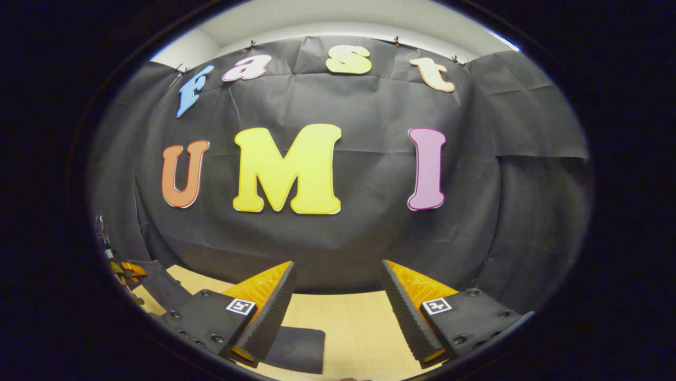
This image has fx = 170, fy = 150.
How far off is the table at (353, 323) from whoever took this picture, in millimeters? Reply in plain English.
The table at (353, 323) sits 370 millimeters from the camera.

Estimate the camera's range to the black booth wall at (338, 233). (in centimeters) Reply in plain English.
The range from the camera to the black booth wall at (338, 233) is 52.5 centimeters.

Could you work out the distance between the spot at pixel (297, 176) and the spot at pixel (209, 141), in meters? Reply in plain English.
The Euclidean distance from the spot at pixel (297, 176) to the spot at pixel (209, 141) measures 0.435 meters.

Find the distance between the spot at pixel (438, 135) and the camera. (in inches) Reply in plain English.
Relative to the camera, the spot at pixel (438, 135) sits at a depth of 18.9 inches.

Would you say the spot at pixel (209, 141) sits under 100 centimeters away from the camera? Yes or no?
yes

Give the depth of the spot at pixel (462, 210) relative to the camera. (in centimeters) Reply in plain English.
The range from the camera to the spot at pixel (462, 210) is 52.7 centimeters.

